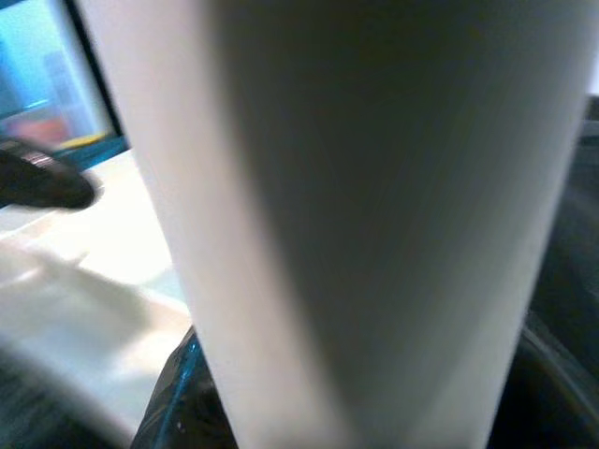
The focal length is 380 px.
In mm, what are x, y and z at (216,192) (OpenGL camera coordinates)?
(-10, 3, -44)

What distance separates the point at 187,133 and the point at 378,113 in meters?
0.021

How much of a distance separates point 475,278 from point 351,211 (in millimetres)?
21

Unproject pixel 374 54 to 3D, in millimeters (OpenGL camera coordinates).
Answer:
(7, 16, -35)

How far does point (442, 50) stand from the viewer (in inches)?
1.42

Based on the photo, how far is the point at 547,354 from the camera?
61 mm

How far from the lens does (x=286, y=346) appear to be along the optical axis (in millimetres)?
53

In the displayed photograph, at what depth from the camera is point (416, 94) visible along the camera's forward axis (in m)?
0.037

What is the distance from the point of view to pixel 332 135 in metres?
0.039

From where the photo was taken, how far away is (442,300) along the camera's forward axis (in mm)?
50

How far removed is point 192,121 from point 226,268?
0.019 metres

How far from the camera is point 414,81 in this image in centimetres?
3.6

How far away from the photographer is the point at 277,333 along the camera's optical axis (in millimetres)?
52

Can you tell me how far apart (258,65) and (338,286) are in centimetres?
2.7

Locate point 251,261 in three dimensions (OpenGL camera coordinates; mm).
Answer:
(-6, -5, -47)

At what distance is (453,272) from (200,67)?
1.51 inches

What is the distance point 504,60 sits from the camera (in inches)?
1.56

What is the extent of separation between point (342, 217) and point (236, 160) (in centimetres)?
1.3
